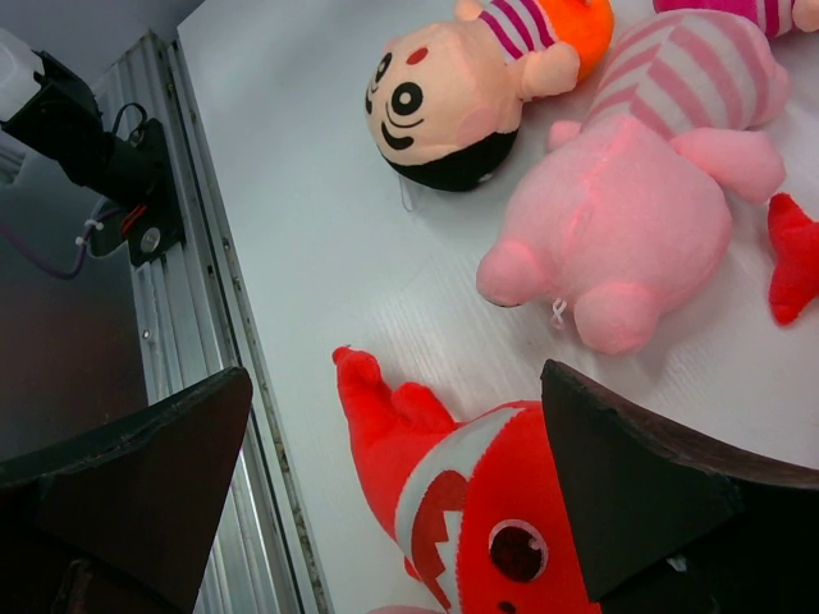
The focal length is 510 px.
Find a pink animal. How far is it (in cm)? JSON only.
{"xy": [616, 233], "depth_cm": 23.8}
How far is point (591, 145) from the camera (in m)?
0.26
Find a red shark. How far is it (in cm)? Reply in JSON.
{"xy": [795, 233], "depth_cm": 24.8}
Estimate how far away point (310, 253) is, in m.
0.43
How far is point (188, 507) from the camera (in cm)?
10.8
